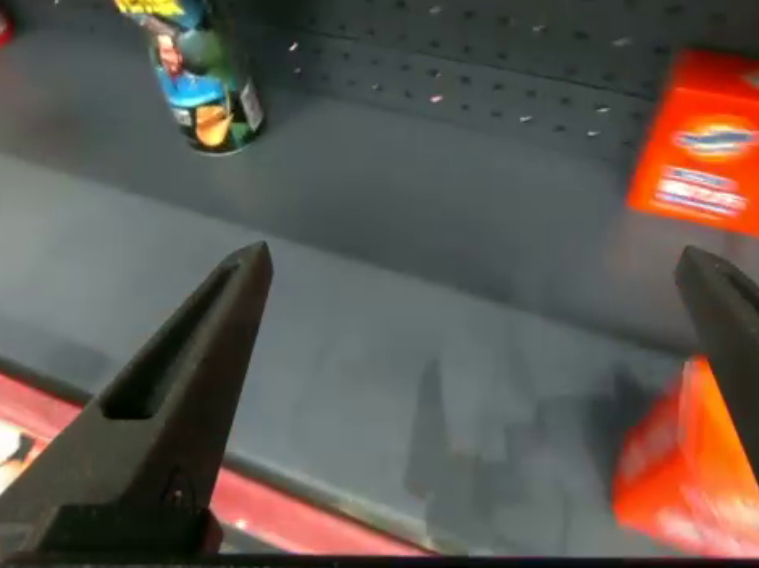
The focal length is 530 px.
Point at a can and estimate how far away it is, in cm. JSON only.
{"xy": [204, 76], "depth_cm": 38.7}
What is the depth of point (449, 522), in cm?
27.2
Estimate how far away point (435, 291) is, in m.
0.357
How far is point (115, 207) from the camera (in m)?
0.405
